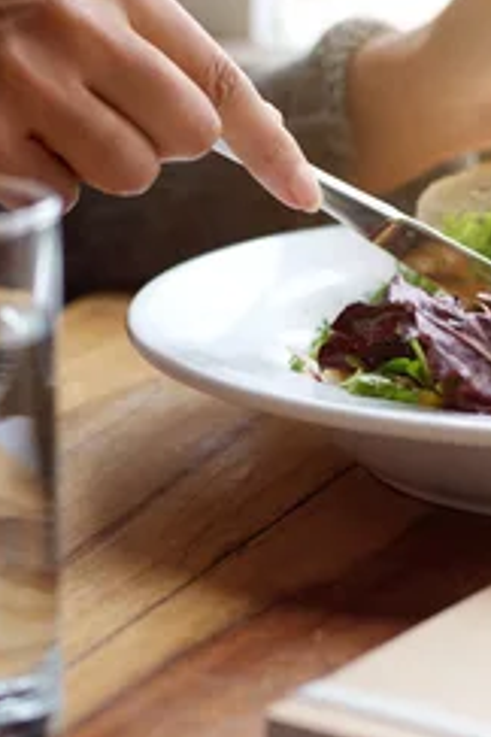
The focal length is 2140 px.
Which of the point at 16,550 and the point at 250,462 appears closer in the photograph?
the point at 16,550

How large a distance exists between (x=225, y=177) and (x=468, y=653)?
33.8 inches

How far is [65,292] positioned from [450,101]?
17.5 inches

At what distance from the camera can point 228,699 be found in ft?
2.84

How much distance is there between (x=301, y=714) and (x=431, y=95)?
808 mm

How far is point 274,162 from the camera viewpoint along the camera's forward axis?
1.02 meters

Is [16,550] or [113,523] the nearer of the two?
[16,550]

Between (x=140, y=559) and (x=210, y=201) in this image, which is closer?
(x=140, y=559)

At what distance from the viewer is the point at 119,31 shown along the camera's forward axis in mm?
969

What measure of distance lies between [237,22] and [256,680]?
1243mm

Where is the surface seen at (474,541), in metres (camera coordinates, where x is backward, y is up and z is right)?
(-1.04, -0.08, 0.11)

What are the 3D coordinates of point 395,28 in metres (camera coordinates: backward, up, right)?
(-1.60, 0.25, 0.11)

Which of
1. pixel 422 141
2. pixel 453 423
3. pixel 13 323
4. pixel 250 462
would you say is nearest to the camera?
pixel 13 323

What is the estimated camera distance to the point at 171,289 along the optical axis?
125cm

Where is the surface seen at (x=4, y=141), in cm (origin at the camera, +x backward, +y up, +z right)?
(-99, 10, -11)

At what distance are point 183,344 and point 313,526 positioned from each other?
14 cm

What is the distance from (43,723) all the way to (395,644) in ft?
0.47

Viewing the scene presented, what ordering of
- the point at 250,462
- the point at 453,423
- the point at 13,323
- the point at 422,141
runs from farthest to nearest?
the point at 422,141, the point at 250,462, the point at 453,423, the point at 13,323

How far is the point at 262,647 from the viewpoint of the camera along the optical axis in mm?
921

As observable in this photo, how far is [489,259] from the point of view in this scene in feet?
4.24

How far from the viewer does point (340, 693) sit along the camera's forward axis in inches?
31.8

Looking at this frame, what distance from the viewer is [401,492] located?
1119 millimetres

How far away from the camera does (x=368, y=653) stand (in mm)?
881
